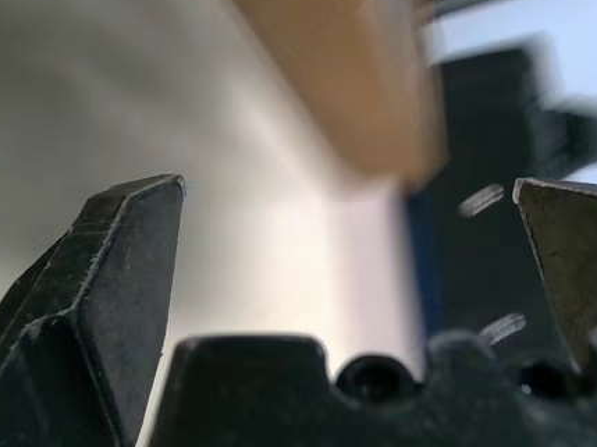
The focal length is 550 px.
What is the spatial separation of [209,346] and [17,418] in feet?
0.07

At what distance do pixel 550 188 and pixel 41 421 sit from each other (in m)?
0.08

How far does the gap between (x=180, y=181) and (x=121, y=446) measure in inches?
1.93

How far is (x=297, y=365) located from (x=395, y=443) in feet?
0.04

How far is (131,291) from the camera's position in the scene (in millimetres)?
76

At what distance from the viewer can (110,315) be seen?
69mm

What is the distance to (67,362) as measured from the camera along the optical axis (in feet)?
0.21

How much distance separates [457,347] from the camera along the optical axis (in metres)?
0.06

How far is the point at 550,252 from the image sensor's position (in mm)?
94

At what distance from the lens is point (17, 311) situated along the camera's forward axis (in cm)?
6.3

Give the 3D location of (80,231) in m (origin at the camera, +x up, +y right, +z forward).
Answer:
(-0.001, -0.029, 0.074)

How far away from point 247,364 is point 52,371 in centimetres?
2.4

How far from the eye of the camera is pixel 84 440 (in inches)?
2.71

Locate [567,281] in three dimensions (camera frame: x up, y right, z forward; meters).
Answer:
(-0.009, 0.043, 0.087)

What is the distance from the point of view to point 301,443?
48 millimetres

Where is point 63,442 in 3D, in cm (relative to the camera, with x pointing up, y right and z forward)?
(-2.5, -2.7, 6.5)

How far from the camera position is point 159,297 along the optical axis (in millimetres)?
89

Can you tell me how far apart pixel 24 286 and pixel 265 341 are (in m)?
0.03
